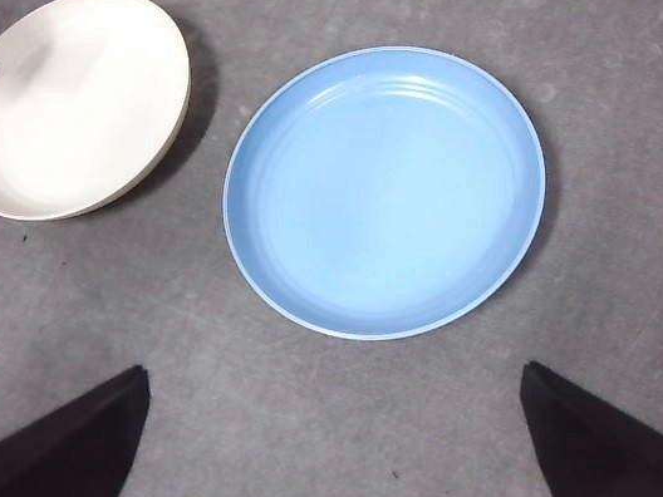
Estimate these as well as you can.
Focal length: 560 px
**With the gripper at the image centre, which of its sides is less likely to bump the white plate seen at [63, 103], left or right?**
right

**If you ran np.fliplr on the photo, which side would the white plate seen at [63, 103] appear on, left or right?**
right

